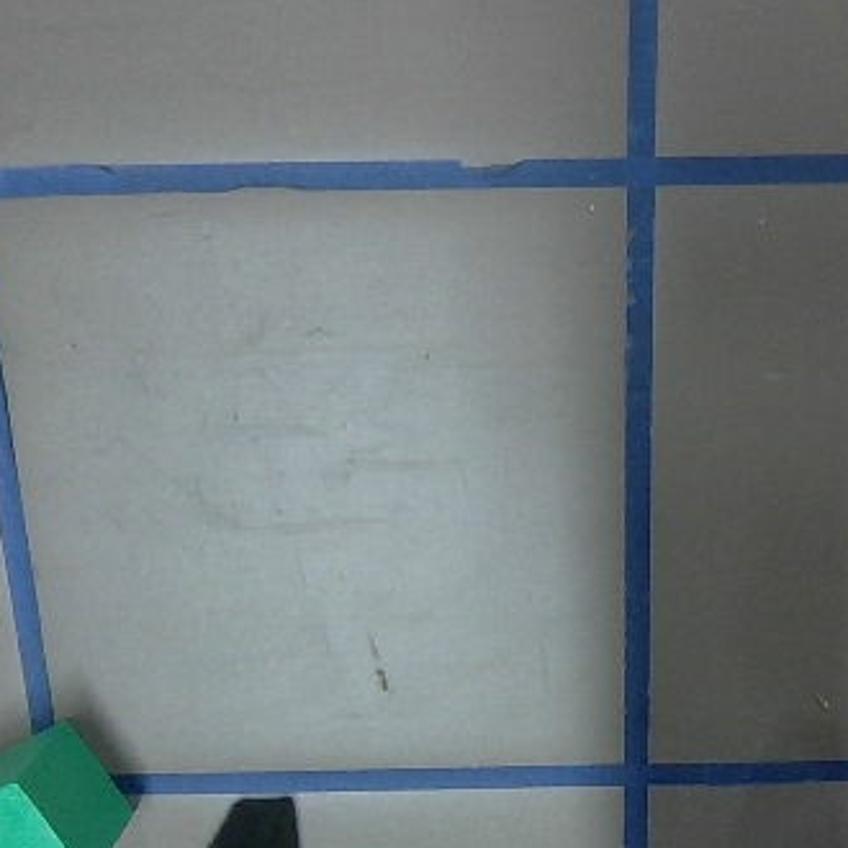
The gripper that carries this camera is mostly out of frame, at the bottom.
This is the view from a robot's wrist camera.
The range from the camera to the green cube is 44.2 centimeters.
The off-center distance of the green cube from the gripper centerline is 21.8 centimeters to the left.
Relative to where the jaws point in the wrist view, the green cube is 12.8 centimeters down.
